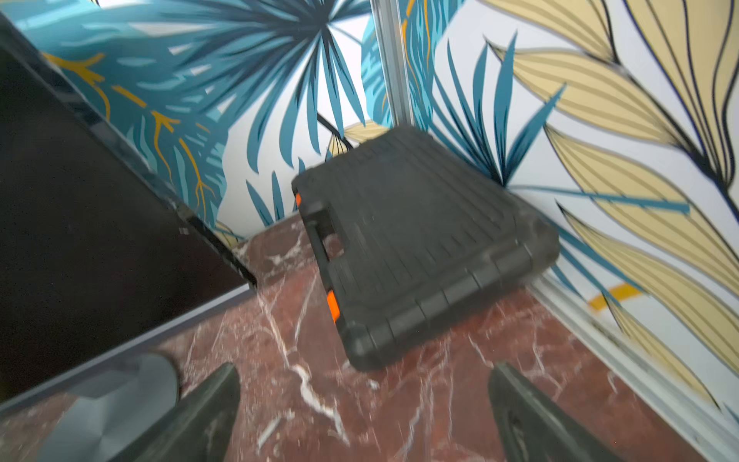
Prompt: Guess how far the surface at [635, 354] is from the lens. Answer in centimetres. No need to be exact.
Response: Somewhere near 29 centimetres.

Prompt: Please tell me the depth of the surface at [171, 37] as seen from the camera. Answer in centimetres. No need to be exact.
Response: That's 37 centimetres.

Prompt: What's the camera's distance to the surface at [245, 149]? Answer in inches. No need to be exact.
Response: Its depth is about 19 inches.

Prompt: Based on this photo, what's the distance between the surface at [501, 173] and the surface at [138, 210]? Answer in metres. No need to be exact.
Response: About 0.41 metres.

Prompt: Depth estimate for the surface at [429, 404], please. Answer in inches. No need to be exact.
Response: I'd say 11 inches.

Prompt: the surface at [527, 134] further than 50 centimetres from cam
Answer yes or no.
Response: no

